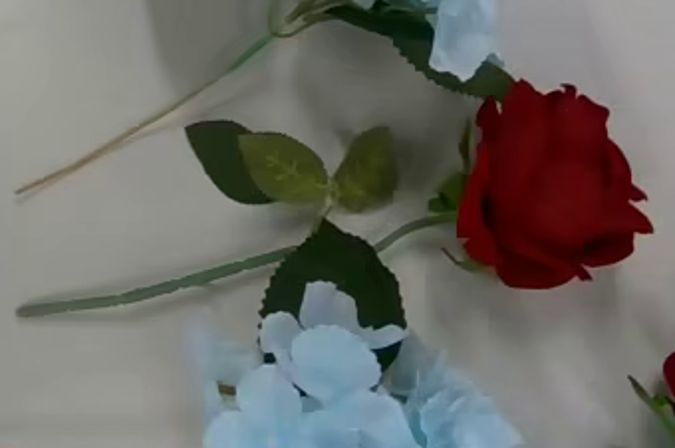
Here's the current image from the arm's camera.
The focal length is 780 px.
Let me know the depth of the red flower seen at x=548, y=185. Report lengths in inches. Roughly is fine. The distance between the lens and the red flower seen at x=548, y=185 is 12in.
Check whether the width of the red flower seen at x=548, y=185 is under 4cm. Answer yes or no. no
